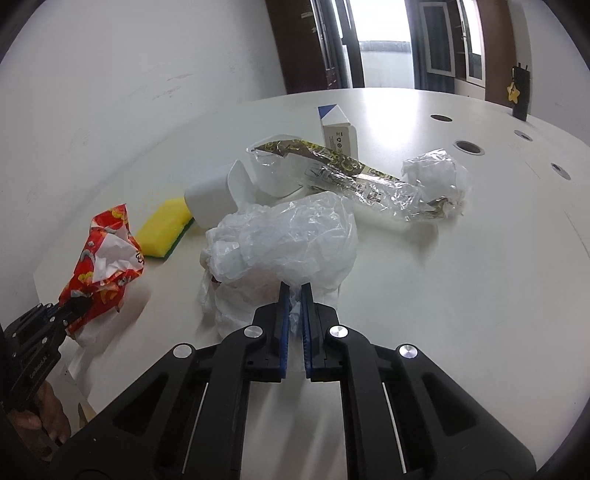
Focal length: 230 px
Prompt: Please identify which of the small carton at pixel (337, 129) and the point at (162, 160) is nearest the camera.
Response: small carton at pixel (337, 129)

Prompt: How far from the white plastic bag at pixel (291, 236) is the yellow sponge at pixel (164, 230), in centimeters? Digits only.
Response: 18.5

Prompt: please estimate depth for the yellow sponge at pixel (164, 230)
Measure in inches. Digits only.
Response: 9.0

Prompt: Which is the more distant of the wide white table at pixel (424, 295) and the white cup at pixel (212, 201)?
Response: white cup

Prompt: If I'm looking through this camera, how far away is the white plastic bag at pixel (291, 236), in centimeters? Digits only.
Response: 11.5

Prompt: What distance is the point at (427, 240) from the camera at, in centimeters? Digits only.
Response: 17.9

